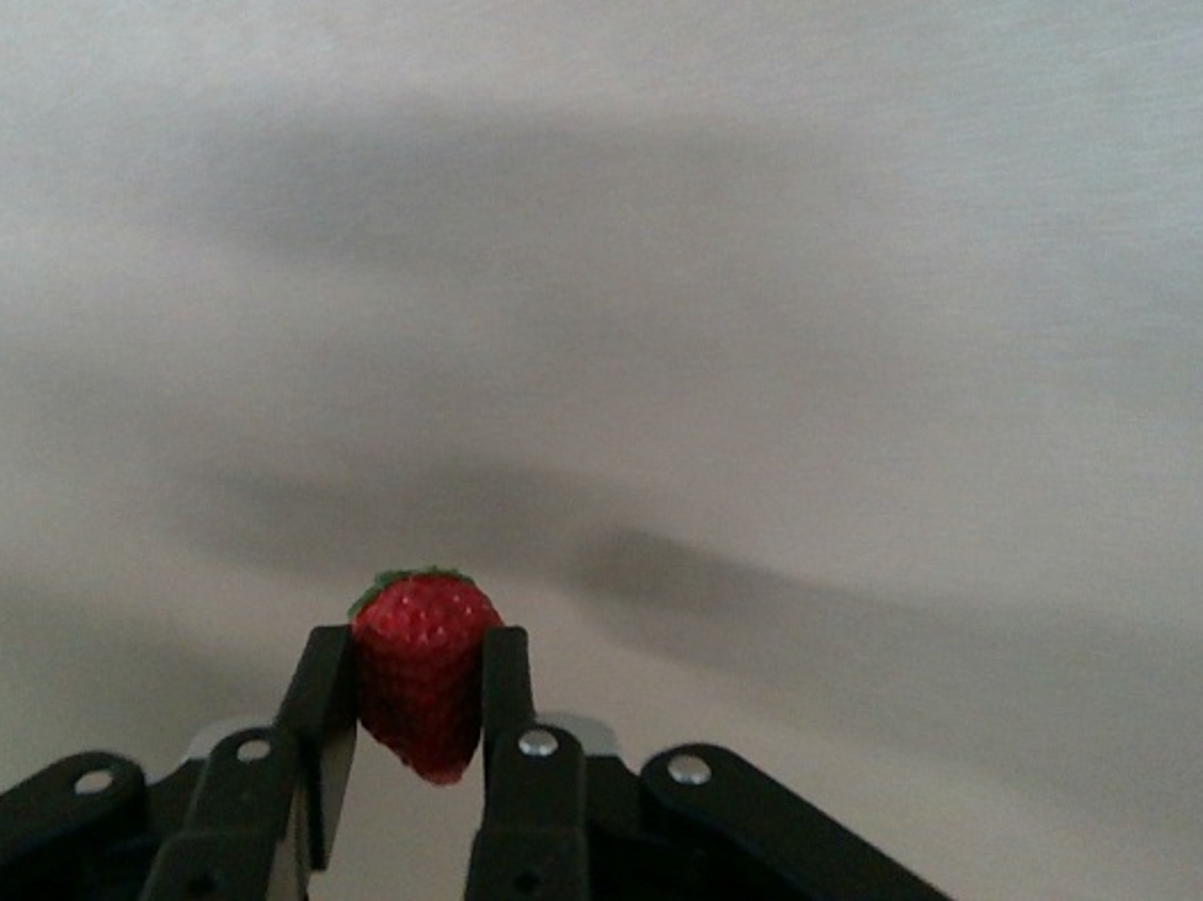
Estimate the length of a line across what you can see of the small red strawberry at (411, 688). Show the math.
Actual size ~ 3.2 cm
Edge pixels: (398, 755), (435, 569)
Apparent size = sqrt((435 - 398)**2 + (755 - 569)**2) = 190 px
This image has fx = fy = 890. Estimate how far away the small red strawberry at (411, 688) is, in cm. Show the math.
Distance from the camera = focal length * actual size / apparent size = 890 * 3.2 / 190 = 15.0 cm
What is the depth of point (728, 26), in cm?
17.5
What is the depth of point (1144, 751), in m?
0.179
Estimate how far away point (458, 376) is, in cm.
21.3
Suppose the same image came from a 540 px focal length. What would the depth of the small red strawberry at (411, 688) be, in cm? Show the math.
Distance from the camera = focal length * actual size / apparent size = 540 * 3.2 / 190 = 9.1 cm
